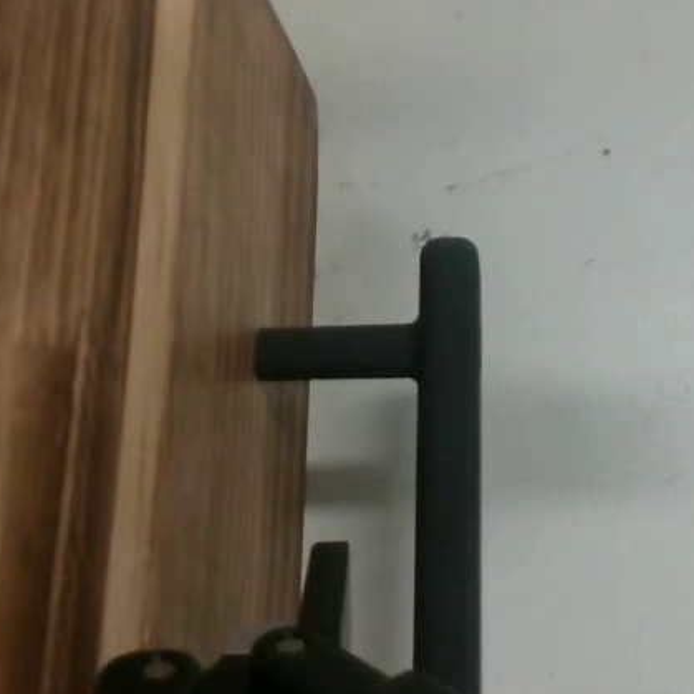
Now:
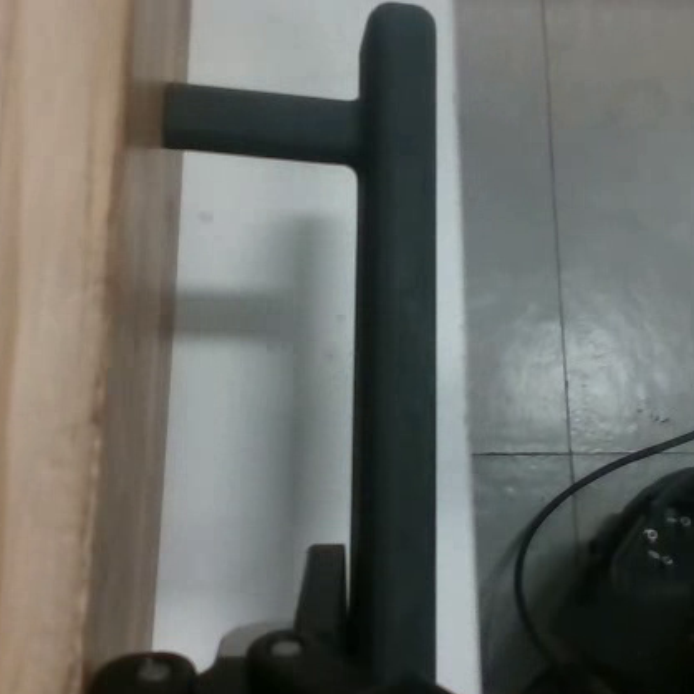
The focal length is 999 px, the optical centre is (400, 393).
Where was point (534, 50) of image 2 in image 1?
out of view
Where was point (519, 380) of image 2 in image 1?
out of view
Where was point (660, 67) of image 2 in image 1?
out of view
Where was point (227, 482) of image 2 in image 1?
out of view
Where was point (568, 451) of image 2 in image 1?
out of view
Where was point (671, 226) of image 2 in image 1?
out of view
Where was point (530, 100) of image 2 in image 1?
out of view
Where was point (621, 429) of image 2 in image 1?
out of view
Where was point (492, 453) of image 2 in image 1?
out of view
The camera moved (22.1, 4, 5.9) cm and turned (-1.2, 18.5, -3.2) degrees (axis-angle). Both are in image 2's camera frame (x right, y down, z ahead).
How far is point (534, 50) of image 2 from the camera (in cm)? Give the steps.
In image 1: out of view, so can't triangulate
Depth ≈ 93.1 cm
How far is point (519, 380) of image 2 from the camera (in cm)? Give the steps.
In image 1: out of view, so can't triangulate
Depth ≈ 85.8 cm
